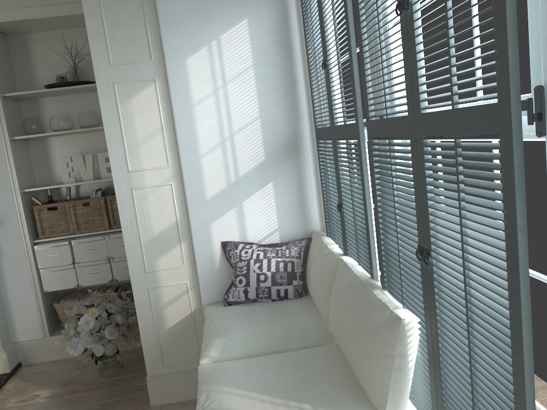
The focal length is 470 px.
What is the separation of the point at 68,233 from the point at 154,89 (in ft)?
5.54

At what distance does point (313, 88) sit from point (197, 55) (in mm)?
704

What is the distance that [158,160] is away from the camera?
277cm

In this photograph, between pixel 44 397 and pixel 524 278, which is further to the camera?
pixel 44 397

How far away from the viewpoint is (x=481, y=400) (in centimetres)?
112

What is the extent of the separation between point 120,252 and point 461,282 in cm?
311

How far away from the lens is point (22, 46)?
12.6 feet

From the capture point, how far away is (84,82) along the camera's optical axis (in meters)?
3.67

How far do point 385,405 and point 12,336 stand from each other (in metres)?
3.37

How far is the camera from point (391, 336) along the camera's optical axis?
1.48m

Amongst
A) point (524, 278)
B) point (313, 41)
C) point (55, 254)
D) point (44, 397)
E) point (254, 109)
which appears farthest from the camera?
point (55, 254)

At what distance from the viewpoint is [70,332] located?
10.8ft

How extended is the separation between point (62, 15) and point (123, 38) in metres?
1.19

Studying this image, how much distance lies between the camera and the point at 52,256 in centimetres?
369

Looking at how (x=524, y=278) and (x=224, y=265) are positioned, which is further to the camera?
(x=224, y=265)

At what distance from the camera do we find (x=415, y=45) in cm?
119

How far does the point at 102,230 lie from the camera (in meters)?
3.80

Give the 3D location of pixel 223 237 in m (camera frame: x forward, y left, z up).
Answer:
(2.83, 0.30, -0.19)

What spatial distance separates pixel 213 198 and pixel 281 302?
72 centimetres

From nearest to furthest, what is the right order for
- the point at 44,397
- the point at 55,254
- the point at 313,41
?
the point at 313,41 < the point at 44,397 < the point at 55,254

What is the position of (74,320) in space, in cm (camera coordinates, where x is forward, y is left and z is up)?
(326, 137, -79)

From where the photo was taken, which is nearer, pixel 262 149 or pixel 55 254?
pixel 262 149

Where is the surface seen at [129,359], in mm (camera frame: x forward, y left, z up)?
(3668, 1115, -1197)
